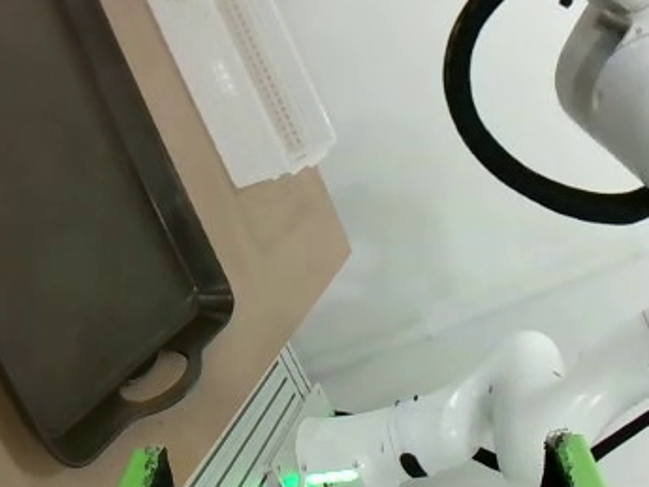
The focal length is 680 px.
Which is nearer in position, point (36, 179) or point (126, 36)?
point (36, 179)

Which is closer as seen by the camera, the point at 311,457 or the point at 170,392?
the point at 170,392

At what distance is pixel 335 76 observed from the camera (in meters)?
1.709

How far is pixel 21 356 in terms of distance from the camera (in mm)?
413

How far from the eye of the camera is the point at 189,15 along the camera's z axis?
0.710 m

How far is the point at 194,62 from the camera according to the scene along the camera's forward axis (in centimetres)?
73.3

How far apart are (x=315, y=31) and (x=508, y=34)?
0.482m

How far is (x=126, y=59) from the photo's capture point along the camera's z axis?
2.144 ft

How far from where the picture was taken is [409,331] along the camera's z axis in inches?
77.08

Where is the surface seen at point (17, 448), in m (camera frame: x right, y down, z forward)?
(-0.190, 0.126, 0.381)

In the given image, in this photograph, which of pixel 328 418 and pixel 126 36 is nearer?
pixel 126 36

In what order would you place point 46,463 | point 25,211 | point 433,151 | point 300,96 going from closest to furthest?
point 46,463 → point 25,211 → point 300,96 → point 433,151

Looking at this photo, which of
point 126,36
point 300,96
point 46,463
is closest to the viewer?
point 46,463

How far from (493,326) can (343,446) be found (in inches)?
39.76

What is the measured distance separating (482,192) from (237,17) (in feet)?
3.390

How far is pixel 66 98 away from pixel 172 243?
0.537ft

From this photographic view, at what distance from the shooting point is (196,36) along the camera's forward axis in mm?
717

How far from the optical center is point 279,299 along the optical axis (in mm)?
781

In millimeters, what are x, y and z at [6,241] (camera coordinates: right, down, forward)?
(-216, -2, 432)

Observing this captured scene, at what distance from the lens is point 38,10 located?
0.540m

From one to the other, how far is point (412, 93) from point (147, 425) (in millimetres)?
1345

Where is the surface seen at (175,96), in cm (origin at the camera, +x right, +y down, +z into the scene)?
(-16.1, -15.9, 71.9)

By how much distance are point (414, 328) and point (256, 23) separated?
4.071 ft
